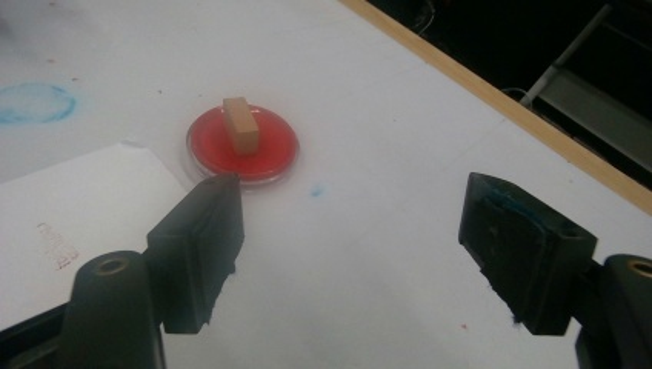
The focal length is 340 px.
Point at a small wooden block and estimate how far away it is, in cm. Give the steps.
Pixel: (242, 125)
Opposite edges: (233, 99), (251, 155)
Apparent span = √((251 − 233)² + (155 − 99)²) = 59 px
True span ≈ 4.0 cm
Distance = focal length × true span ÷ apparent span = 340 × 4.0 ÷ 59 = 23.1 cm
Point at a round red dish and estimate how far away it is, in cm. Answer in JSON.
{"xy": [274, 149], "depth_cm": 24.4}
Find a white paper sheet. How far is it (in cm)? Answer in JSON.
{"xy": [73, 208], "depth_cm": 19.2}
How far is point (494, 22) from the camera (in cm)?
159.8
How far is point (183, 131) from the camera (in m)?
0.25
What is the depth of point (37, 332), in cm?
5.5
